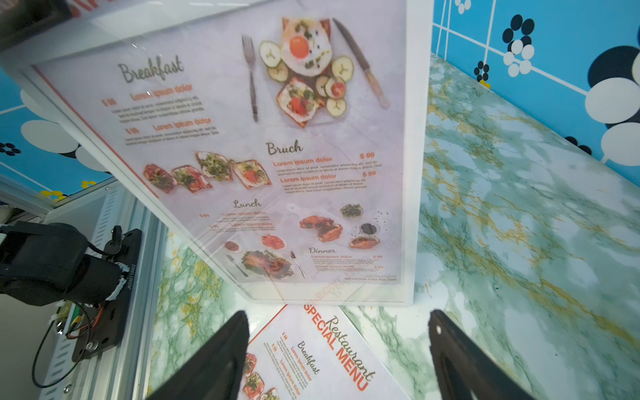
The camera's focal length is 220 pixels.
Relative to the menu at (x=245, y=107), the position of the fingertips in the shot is lower.
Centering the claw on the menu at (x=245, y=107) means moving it 50 mm left and 73 mm up.
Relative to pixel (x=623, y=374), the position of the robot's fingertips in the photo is higher.
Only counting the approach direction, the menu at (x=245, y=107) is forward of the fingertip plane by 69 mm.
